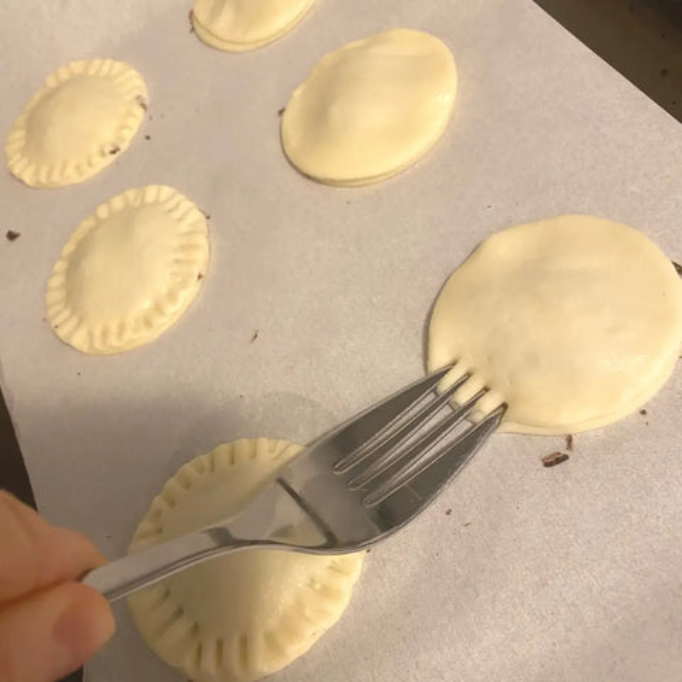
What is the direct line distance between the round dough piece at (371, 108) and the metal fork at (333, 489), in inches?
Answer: It's about 5.3 in.
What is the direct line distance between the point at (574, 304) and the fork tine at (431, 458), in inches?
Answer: It's about 2.3 in.
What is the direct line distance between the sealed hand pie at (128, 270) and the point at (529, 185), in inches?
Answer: It's about 5.3 in.
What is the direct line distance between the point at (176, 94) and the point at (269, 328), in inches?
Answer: It's about 4.4 in.
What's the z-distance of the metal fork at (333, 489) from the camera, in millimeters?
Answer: The metal fork at (333, 489) sits about 320 mm away.
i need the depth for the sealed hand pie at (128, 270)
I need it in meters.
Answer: The sealed hand pie at (128, 270) sits about 0.395 m away.
